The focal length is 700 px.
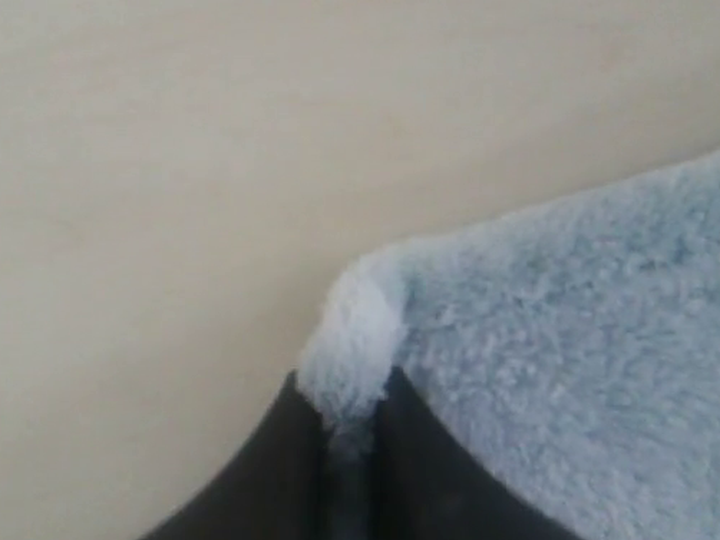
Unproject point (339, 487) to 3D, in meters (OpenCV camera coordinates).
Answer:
(-0.004, 0.038, 0.124)

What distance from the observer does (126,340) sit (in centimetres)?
13.5

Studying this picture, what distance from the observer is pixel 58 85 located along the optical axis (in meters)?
0.123

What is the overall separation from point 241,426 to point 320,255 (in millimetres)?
38

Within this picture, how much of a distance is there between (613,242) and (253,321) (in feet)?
0.215

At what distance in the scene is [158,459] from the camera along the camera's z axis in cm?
14.1

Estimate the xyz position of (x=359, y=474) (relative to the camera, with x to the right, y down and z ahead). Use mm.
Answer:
(0, 35, 122)

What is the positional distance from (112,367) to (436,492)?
0.269 ft

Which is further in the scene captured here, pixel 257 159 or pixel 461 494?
pixel 257 159

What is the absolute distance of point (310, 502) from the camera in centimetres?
7.5

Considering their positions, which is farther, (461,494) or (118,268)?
(118,268)

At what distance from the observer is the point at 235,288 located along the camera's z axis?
0.427ft

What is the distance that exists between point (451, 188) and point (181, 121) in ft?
0.159

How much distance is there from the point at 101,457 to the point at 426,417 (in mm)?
78

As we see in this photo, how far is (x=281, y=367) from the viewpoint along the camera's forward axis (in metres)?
0.134

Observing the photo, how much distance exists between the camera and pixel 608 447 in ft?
0.418

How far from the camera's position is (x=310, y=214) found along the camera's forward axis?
0.412ft

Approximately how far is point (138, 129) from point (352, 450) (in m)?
0.068

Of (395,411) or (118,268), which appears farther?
(118,268)

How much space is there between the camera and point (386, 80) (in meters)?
0.118

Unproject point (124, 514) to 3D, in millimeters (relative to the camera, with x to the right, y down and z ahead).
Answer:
(-48, 50, 145)
